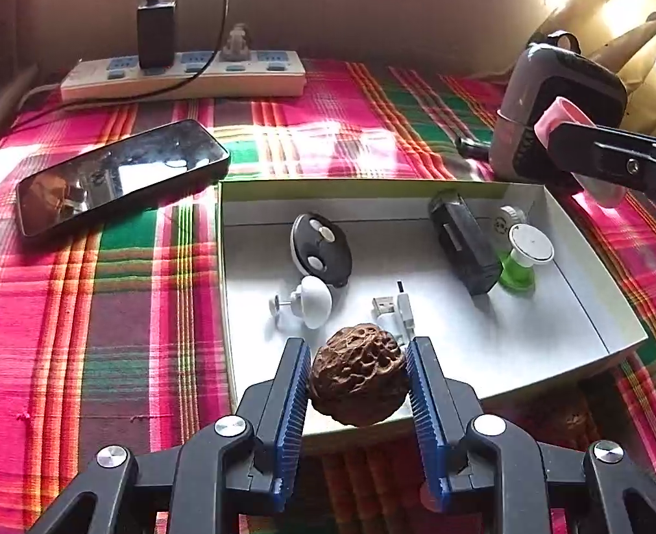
Point to the box, then give the depth in inches.
=> (x=597, y=325), 9.1 inches
which is deeper point (x=544, y=304) or point (x=440, y=39)
Tell me briefly.
=> Looks like point (x=440, y=39).
Roughly how far is point (x=631, y=172) from the walnut seen at (x=357, y=380) in the actual scene? Tell me briefly.
=> Close to 4.3 inches.
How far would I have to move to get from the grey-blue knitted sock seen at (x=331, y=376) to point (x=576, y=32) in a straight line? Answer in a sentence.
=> The camera can't see the grey-blue knitted sock from here.
Give the pixel coordinates of the plaid worktop.
=> (x=32, y=325)
